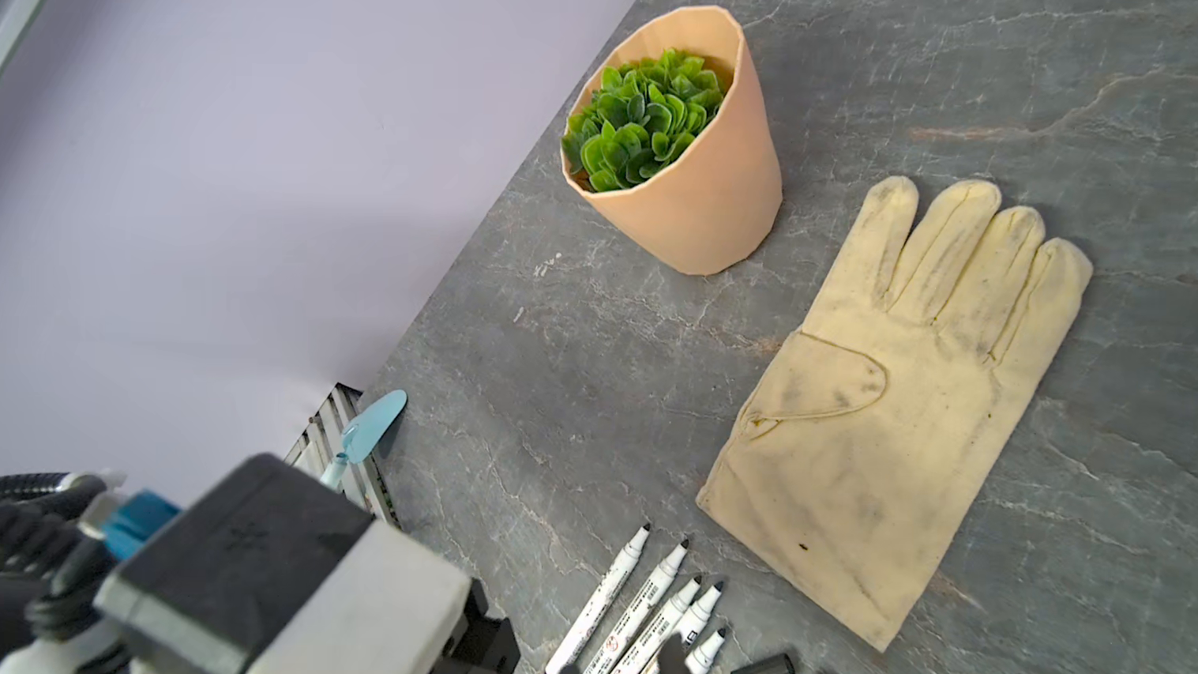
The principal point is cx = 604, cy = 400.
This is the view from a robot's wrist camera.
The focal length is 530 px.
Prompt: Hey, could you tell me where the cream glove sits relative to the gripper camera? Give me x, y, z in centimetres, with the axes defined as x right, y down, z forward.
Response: (15.6, 0.5, 31.0)

